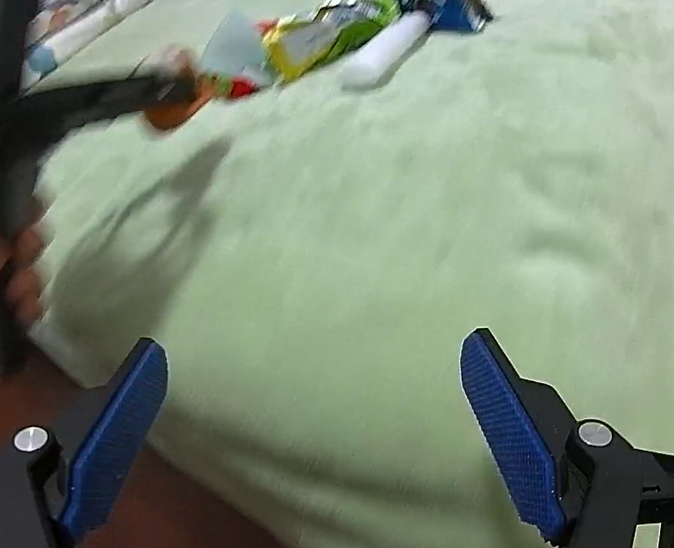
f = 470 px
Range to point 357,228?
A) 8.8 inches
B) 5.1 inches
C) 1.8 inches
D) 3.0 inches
A)
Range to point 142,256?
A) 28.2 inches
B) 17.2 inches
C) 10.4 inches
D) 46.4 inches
C)
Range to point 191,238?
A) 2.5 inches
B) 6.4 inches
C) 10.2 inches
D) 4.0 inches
C)
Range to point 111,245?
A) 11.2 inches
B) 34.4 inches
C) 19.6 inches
A)
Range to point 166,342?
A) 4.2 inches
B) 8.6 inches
B)
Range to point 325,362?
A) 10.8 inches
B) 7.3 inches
B)
